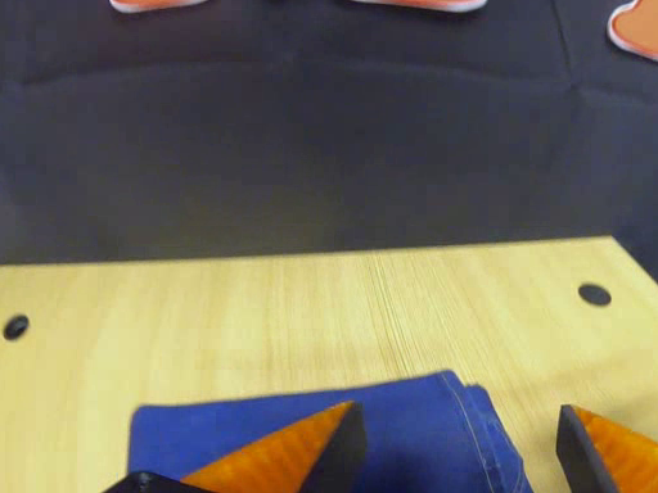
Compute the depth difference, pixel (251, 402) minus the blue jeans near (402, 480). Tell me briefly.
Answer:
Around 0.053 metres, I think.
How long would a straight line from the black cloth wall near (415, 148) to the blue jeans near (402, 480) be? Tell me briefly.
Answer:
Looks like 0.371 metres.
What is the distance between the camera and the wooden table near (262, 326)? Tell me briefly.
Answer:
Maybe 0.402 metres.
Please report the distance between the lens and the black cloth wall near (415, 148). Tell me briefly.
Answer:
It's about 0.426 metres away.
